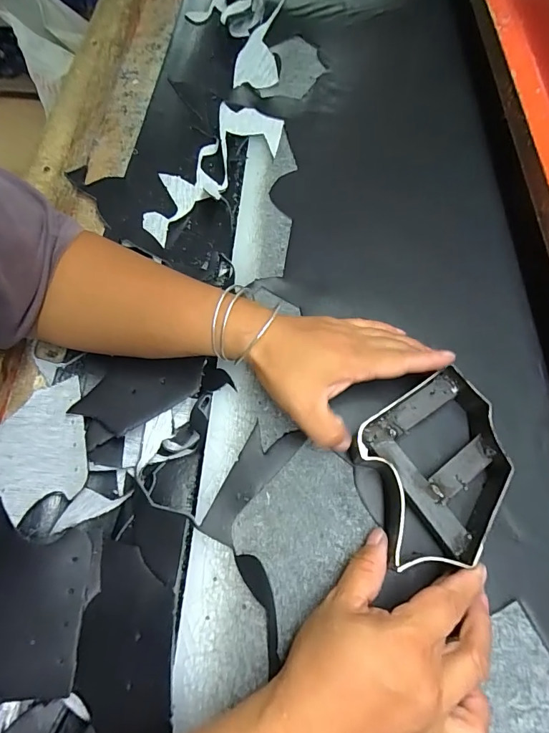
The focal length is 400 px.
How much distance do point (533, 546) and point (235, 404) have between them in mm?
246

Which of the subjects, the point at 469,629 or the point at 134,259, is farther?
the point at 134,259

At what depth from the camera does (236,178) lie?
0.476 m

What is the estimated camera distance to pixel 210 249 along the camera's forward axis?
1.443 feet

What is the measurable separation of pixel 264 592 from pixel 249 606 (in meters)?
0.015

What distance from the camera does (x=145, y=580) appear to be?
0.995ft

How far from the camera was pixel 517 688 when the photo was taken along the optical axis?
28.0 cm

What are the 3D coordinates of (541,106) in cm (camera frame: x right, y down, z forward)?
(26.4, -25.8, 39.0)

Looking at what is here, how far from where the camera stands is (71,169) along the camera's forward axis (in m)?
0.427

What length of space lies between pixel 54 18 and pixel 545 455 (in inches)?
71.99

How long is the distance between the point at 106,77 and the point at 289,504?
534 millimetres

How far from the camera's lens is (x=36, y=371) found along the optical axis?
0.360m

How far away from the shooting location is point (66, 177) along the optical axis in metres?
0.419

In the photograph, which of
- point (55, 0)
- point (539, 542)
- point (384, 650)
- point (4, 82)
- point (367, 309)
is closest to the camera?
point (384, 650)

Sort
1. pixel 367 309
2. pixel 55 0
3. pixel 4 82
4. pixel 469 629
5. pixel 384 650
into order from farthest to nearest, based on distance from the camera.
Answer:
pixel 4 82, pixel 55 0, pixel 367 309, pixel 469 629, pixel 384 650

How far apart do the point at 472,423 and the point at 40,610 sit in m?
0.357

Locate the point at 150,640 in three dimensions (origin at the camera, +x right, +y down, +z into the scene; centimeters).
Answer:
(-8.5, 18.6, 28.5)

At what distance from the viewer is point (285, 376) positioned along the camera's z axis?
295 millimetres

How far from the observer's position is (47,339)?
1.092 ft

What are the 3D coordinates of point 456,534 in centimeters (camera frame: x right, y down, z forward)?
(12.7, 11.6, 29.4)

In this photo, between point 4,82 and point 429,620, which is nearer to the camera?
point 429,620

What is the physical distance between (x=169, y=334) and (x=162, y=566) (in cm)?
18.0

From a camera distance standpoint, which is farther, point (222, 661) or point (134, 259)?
point (134, 259)
